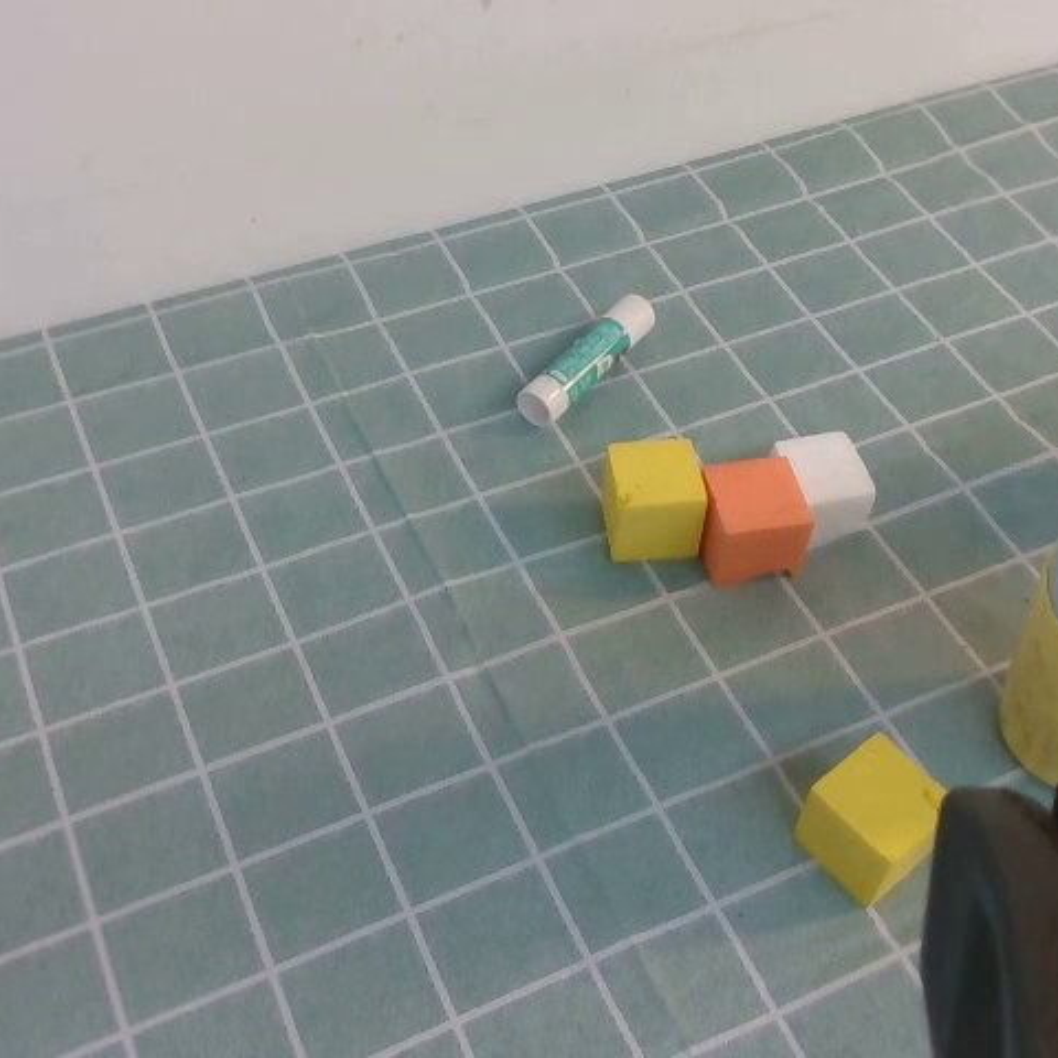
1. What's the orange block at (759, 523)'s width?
Roughly 4.0 centimetres.
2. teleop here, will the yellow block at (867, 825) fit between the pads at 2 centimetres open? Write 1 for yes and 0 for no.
0
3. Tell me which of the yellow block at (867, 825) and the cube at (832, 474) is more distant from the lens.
The cube.
